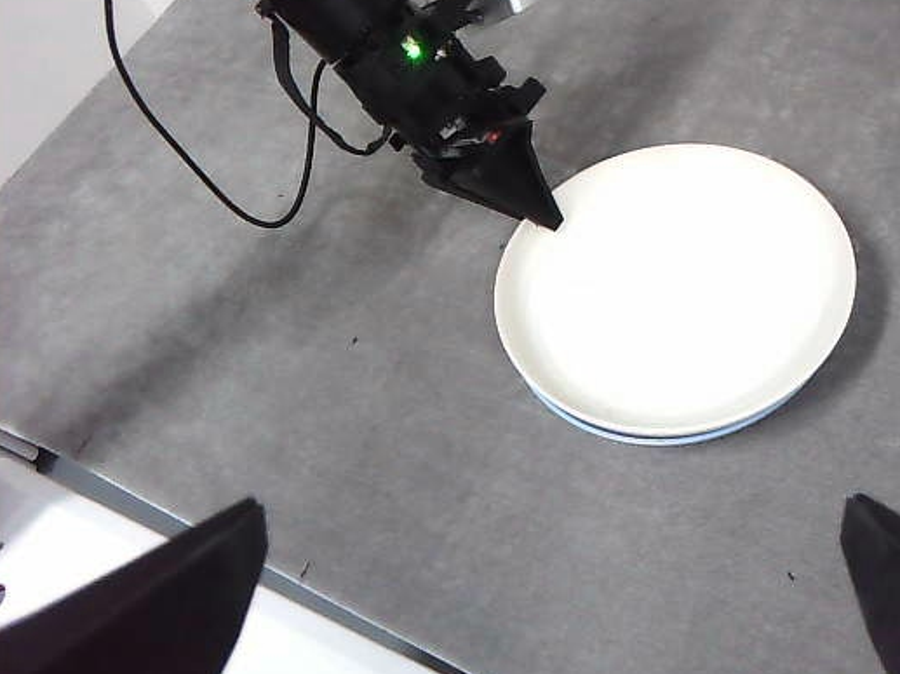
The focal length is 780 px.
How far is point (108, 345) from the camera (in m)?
0.607
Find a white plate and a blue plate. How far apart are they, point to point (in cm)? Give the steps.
White plate: pixel (679, 284), depth ≈ 48.9 cm
Blue plate: pixel (631, 438), depth ≈ 43.1 cm
Offset across the image ≈ 9.5 cm
Depth offset = 48.9 - 43.1 = 5.8 cm
Distance = √(offset across the image² + depth offset²) = √(9.5² + 5.8²) = 11.1 cm
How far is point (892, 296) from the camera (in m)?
0.453
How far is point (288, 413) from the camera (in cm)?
52.7
